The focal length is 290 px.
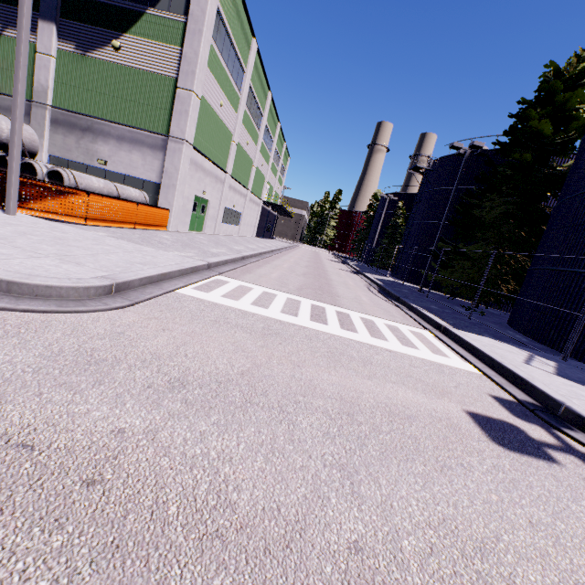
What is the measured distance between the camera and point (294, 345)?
15.9 ft

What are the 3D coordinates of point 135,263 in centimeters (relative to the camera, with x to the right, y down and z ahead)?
(-345, -63, 645)

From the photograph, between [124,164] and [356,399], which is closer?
[356,399]

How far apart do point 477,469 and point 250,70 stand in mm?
28279

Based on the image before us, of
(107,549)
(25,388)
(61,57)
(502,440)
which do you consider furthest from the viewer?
(61,57)

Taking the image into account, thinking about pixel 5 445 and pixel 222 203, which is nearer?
pixel 5 445

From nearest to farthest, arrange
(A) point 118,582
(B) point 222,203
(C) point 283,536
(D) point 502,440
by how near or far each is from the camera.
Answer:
1. (A) point 118,582
2. (C) point 283,536
3. (D) point 502,440
4. (B) point 222,203

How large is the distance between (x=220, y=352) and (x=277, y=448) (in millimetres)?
1752

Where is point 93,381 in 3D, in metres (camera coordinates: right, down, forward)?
(-1.81, 0.81, 2.67)

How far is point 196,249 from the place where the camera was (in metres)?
14.7

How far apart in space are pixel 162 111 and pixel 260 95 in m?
15.3

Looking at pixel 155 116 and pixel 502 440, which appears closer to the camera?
pixel 502 440

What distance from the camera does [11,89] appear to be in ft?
54.2

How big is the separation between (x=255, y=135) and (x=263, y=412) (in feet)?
105

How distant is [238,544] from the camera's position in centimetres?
164

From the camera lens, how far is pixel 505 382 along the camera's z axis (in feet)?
18.2

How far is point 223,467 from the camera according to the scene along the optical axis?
2.12 m

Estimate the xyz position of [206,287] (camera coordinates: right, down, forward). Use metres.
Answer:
(-2.09, -0.12, 7.08)

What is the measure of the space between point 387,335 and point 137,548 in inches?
251

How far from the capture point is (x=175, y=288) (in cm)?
615

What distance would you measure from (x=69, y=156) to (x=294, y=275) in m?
15.2

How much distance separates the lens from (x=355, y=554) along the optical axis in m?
1.75

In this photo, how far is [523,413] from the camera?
177 inches
